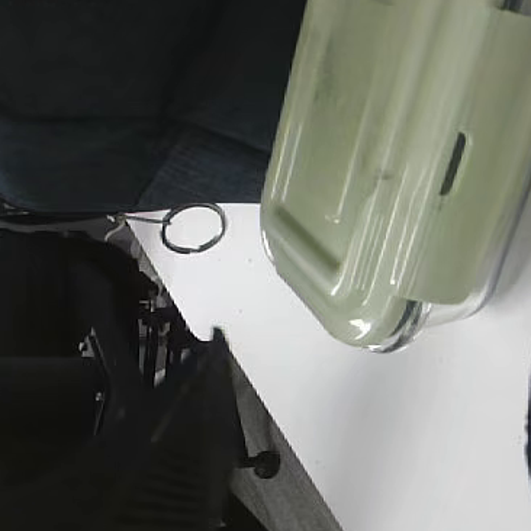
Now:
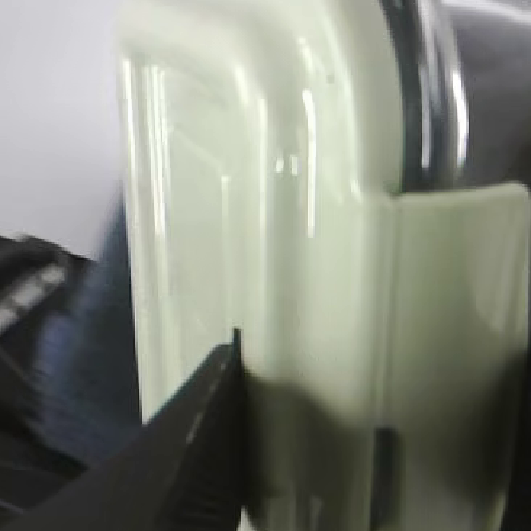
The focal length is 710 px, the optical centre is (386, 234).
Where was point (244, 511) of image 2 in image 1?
on the gripper
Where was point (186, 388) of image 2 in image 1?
on the gripper
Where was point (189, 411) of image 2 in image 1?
on the gripper
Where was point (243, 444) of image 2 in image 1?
on the gripper
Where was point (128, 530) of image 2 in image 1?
on the gripper
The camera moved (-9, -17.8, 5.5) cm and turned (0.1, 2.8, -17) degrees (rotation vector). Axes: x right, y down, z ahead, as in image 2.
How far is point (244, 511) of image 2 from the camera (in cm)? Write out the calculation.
Same point in image 1: it moves with the camera, so can't triangulate
Estimated depth ~ 10.8 cm
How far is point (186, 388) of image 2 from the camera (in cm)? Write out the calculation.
Same point in image 1: it moves with the camera, so can't triangulate
Estimated depth ~ 9.8 cm
